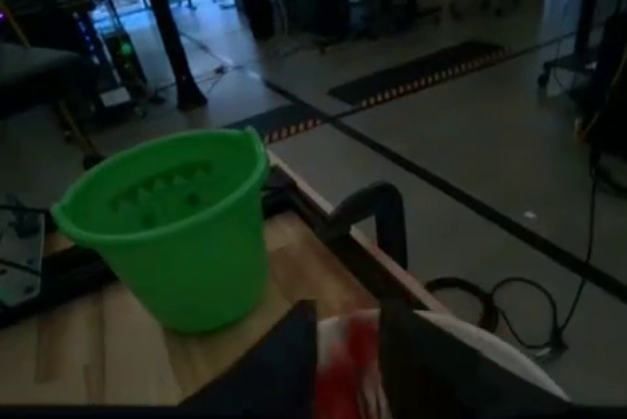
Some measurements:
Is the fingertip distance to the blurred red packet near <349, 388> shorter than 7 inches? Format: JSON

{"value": true}

